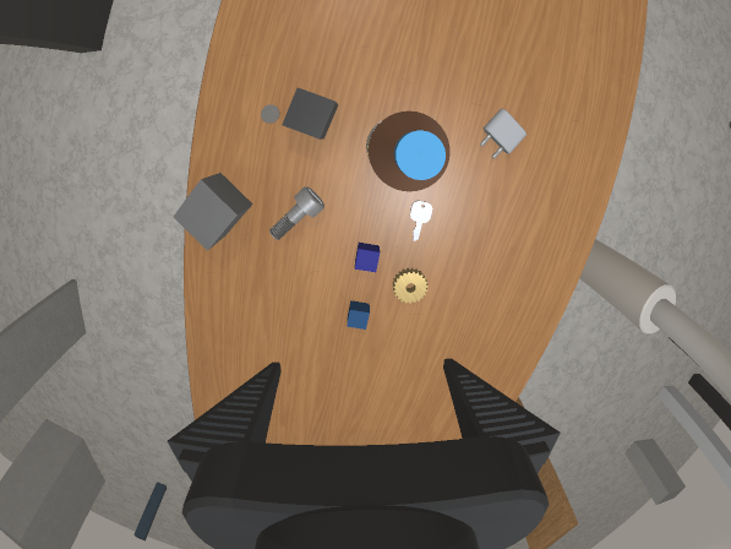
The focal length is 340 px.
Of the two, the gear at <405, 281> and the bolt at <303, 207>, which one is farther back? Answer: The gear
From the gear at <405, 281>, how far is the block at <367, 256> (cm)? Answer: 5.6 cm
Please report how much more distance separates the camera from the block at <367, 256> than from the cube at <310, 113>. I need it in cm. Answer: 7.3 cm
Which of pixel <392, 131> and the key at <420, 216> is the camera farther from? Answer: The key at <420, 216>
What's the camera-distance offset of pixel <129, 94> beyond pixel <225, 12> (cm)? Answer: 76.5 cm
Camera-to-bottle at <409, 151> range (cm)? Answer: 19.1 cm
